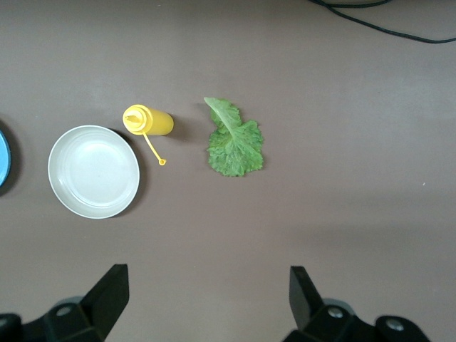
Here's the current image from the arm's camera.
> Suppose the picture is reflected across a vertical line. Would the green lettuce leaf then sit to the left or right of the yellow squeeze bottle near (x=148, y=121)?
Left.
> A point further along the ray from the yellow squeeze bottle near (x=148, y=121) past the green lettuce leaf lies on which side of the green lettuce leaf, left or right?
Right.
